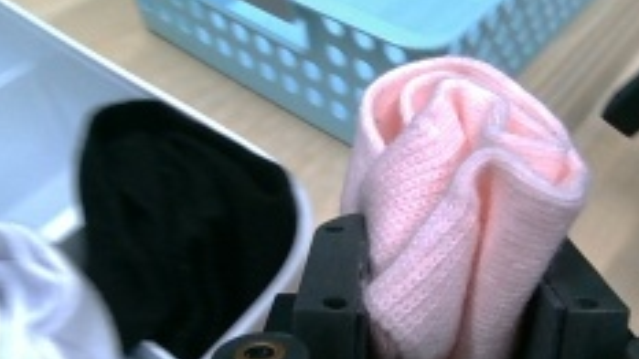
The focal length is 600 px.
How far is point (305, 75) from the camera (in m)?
0.274
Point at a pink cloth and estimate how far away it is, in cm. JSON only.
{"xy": [470, 174], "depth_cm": 8.5}
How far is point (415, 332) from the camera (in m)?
0.088
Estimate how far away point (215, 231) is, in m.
0.168
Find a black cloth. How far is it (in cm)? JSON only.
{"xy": [187, 201], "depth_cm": 16.9}
